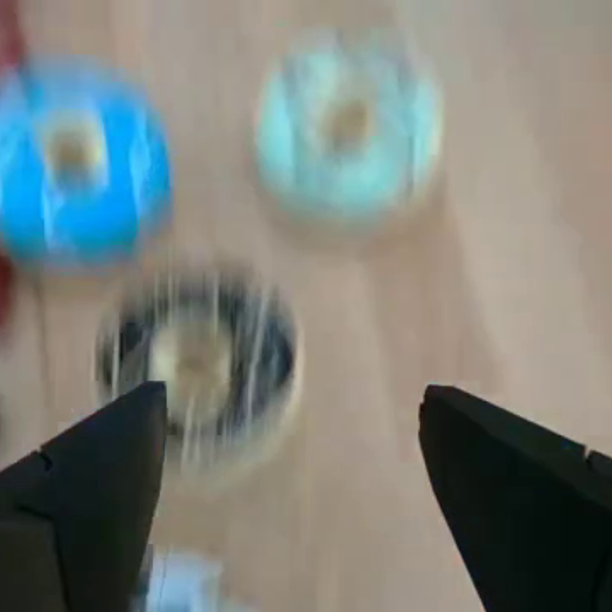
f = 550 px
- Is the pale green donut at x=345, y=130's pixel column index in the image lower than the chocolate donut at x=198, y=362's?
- no
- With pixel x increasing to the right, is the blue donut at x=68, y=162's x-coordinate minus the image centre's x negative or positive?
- negative
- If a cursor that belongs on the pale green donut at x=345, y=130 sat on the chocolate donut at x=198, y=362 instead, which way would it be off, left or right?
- left
